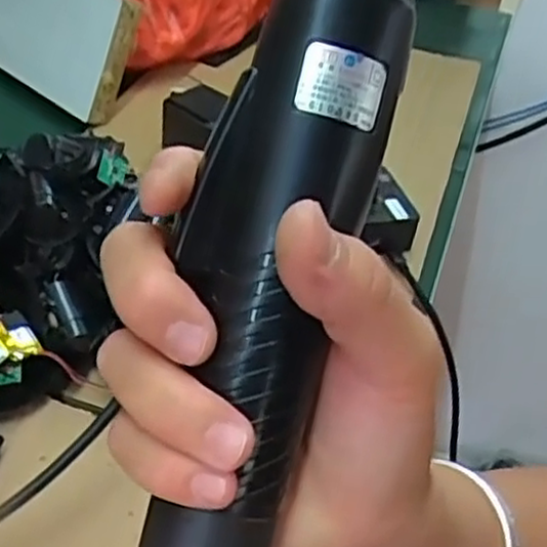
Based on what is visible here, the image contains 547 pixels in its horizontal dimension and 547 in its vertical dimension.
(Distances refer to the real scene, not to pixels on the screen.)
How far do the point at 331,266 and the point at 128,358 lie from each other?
0.058 meters

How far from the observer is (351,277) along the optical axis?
0.172 m

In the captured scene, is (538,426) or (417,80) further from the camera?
(538,426)

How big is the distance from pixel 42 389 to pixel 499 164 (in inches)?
27.70

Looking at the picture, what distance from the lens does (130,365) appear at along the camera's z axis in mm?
191

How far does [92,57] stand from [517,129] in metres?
0.505

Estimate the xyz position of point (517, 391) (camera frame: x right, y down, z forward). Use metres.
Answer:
(0.364, 0.177, 1.163)

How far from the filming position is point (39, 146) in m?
0.484

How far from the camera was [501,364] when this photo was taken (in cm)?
114.7

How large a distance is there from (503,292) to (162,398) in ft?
3.230

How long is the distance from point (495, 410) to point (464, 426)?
0.053 m

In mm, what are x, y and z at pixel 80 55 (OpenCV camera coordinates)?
(-174, -195, 702)

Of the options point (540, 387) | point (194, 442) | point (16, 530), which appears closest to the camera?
point (194, 442)

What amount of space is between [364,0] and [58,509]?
0.297 m

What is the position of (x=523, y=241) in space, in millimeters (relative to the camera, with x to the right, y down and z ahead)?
(336, -42, 1059)

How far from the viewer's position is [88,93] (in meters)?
0.689

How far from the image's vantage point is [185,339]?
0.611ft

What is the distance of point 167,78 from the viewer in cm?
78.7

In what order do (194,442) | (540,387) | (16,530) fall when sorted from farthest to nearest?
1. (540,387)
2. (16,530)
3. (194,442)

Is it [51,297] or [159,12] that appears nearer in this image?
[51,297]

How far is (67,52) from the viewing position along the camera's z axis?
2.349 feet

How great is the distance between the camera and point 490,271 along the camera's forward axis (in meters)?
1.091

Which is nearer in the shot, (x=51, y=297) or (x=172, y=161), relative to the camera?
(x=172, y=161)
